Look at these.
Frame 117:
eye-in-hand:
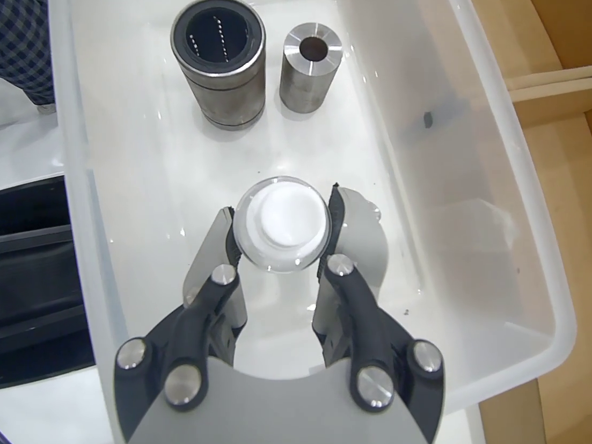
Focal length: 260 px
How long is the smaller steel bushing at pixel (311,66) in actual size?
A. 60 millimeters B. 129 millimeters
A
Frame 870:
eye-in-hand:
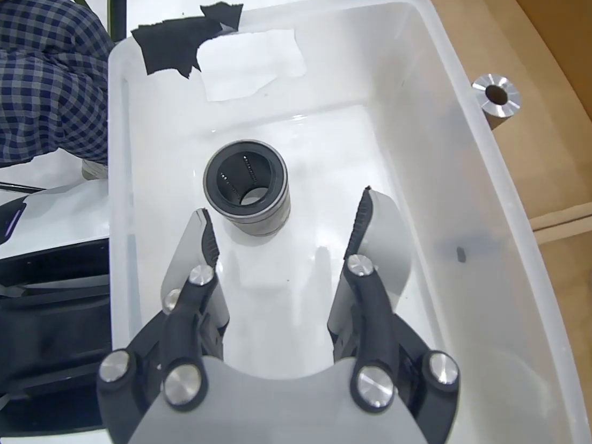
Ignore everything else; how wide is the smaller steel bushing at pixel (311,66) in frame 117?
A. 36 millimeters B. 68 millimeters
A
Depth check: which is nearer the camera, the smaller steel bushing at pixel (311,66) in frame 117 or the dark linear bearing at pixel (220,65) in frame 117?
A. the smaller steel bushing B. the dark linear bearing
B
